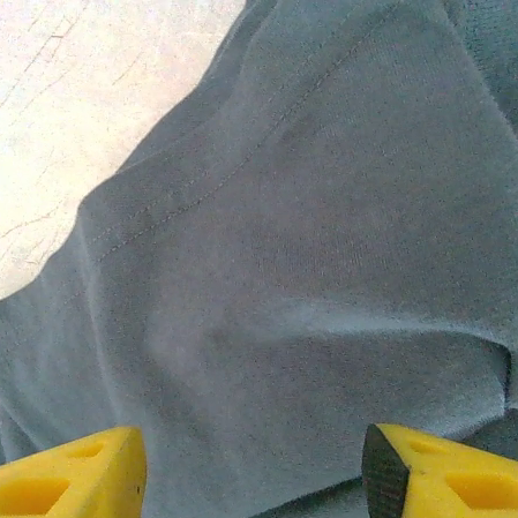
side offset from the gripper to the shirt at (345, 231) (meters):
0.023 right
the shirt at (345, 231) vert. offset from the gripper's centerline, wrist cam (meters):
0.033 up
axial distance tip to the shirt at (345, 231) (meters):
0.040
